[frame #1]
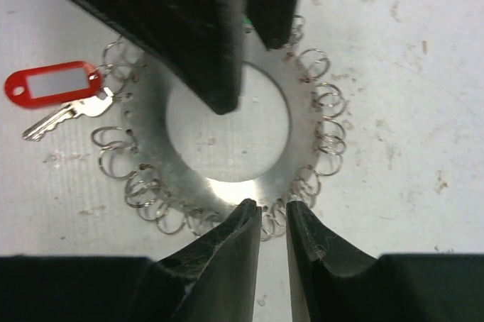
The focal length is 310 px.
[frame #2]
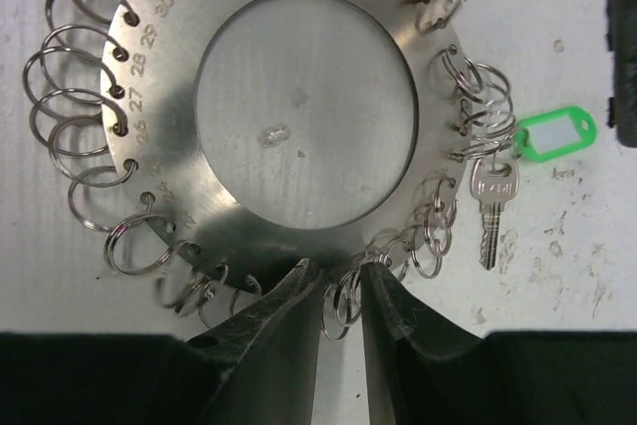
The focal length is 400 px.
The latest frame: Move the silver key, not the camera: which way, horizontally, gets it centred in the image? left
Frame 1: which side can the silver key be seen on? left
